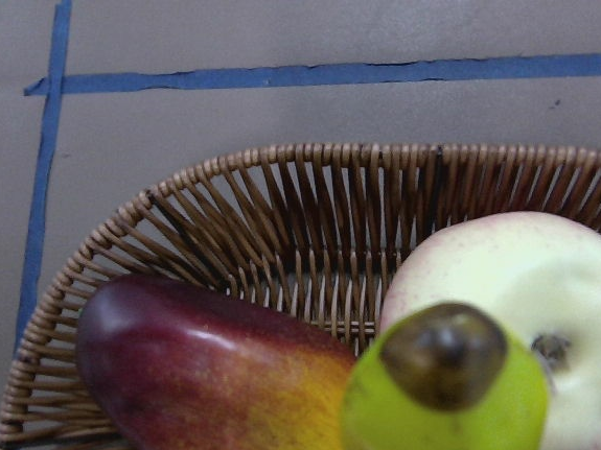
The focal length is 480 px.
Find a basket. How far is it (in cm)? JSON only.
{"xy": [302, 230], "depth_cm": 19.7}
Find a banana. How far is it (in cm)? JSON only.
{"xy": [443, 411], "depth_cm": 9.6}
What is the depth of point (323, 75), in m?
0.23
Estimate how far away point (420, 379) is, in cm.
9.6
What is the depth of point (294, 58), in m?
0.23
